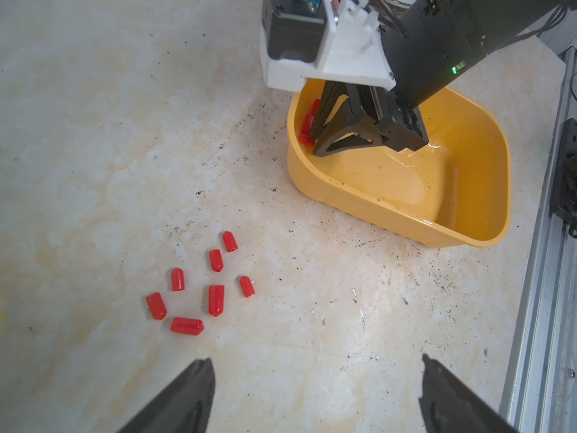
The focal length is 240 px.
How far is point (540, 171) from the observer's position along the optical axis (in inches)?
14.02

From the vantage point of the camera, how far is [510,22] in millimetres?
129

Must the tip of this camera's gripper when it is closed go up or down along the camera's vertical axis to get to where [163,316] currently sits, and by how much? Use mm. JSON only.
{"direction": "down", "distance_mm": 20}

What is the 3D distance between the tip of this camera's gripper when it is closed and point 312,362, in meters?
0.141

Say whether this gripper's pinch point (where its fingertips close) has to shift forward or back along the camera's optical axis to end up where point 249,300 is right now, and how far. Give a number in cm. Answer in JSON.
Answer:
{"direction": "forward", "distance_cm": 12.6}

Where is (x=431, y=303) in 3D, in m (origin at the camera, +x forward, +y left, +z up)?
(0.254, -0.161, -0.091)

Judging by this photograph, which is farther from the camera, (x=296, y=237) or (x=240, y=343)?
(x=296, y=237)

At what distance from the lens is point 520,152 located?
0.357m

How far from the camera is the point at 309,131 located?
25.9 cm

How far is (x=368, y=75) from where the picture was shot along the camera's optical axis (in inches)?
6.16

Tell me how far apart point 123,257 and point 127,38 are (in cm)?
20.9

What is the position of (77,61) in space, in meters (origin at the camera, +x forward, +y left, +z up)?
(0.248, 0.193, 0.133)

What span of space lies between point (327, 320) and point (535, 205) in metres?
0.365

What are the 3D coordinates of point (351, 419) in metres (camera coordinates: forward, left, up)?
(0.207, -0.058, -0.172)

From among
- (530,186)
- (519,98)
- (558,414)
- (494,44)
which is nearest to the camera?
(494,44)

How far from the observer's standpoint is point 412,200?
0.282m

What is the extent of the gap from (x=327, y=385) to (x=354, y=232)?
0.459 ft

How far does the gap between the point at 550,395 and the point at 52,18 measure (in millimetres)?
648

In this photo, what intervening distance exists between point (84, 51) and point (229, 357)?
0.297 metres

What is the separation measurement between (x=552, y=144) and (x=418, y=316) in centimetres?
40.3

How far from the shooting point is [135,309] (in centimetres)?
20.0

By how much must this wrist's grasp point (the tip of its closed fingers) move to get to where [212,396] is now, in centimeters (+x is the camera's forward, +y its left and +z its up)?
(0.1, 3.7, -1.1)

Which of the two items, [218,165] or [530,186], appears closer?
[218,165]

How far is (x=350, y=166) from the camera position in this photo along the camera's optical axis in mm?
277

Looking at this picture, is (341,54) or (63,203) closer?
(341,54)

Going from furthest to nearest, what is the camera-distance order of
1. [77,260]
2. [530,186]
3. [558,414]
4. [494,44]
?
[530,186] > [558,414] > [77,260] > [494,44]

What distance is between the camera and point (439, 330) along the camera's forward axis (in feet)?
0.814
